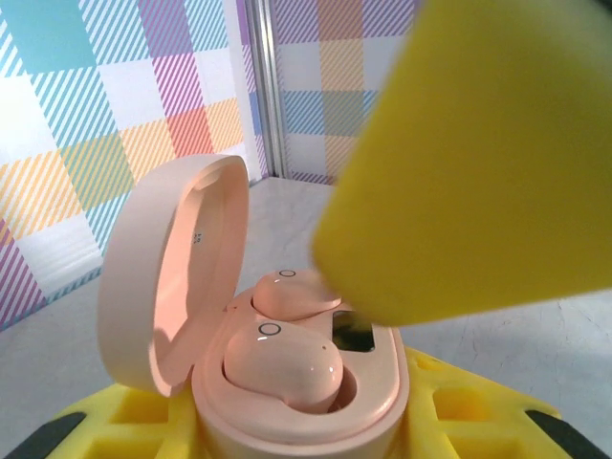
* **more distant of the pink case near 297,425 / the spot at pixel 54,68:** the spot at pixel 54,68
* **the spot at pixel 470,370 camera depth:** 12.6 in
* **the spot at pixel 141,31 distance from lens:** 21.3 in
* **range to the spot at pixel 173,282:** 2.9 in
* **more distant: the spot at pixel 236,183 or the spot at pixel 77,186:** the spot at pixel 77,186
